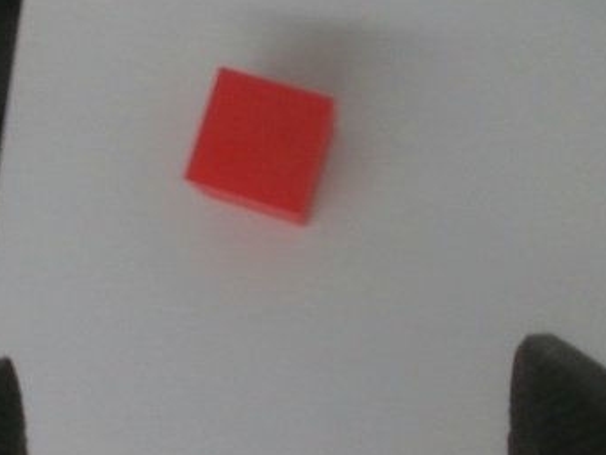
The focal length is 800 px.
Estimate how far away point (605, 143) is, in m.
0.354
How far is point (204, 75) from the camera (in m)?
0.385
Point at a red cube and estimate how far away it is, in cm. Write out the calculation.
Position in the image: (270, 120)
Edge pixels: (244, 205), (281, 84)
Apparent span = sqrt((281 - 244)**2 + (205 - 84)**2) = 127 px
Real span ~ 5.1 cm
Depth = focal length * real span / apparent span = 800 * 5.1 / 127 = 32.1 cm
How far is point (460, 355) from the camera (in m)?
0.347
